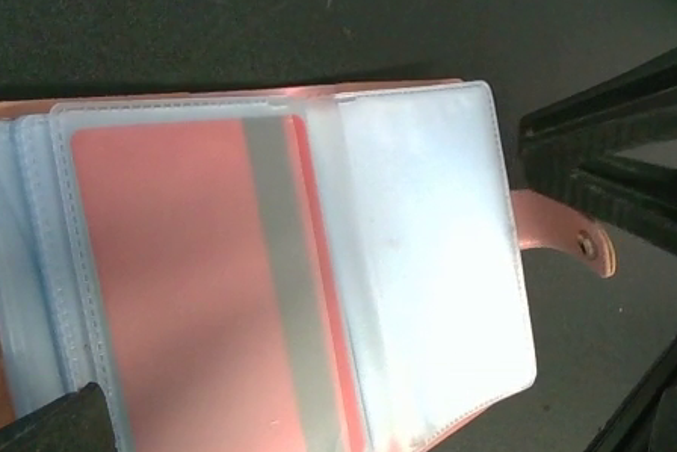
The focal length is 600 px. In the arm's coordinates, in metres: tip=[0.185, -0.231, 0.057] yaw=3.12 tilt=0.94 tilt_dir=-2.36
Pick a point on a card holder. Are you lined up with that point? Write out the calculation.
Card holder: at (281, 278)
Where the gripper would land if it went straight down: (252, 403)
Offset right in the image ≈ 0.005 m
Offset up in the image ≈ 0.026 m
Image right, in the arm's axes = (cos(yaw), sin(yaw)) = (cos(3.12), sin(3.12)) = (-1.000, 0.022)
Image up, in the arm's axes = (-sin(yaw), cos(yaw)) = (-0.022, -1.000)
Move = offset right · image right + offset up · image up = 0.005 · (-1.000, 0.022) + 0.026 · (-0.022, -1.000) = (-0.006, -0.026) m
New position = tip + move = (0.185, -0.231) + (-0.006, -0.026) = (0.179, -0.257) m
Length of the move = √((-0.006)² + (-0.026)²) = 0.027 m
Lined up (within 0.02 m)? 0.027 ≥ 0.02, so no
